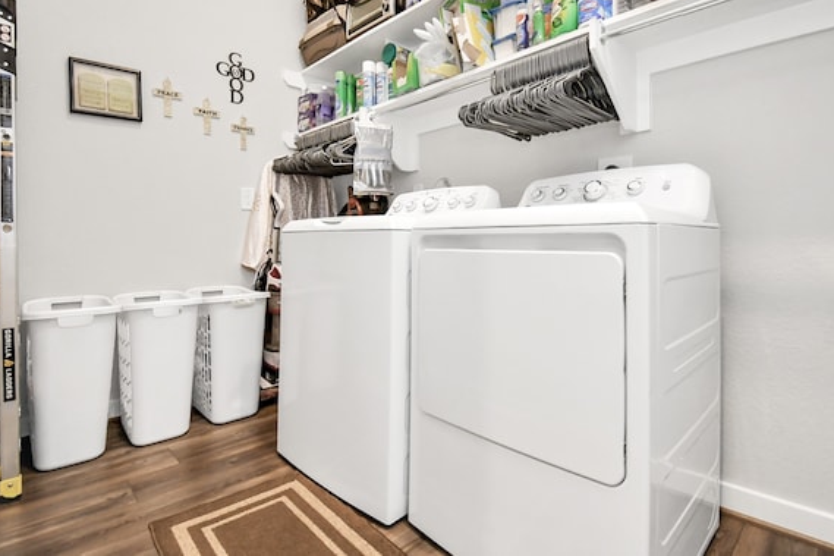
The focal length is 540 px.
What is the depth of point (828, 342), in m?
1.509
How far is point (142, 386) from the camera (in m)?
2.164
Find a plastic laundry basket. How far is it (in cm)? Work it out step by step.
Location: (69, 377)
Edge pixels: (65, 465), (74, 297)
Size in pixels = √((74 − 65)² + (465 − 297)²) = 168 px
Real size ≈ 62.4 cm
Distance from the camera = focal length × real size / size in pixels = 540 × 62.4 / 168 = 200.6 cm
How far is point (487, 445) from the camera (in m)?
1.408
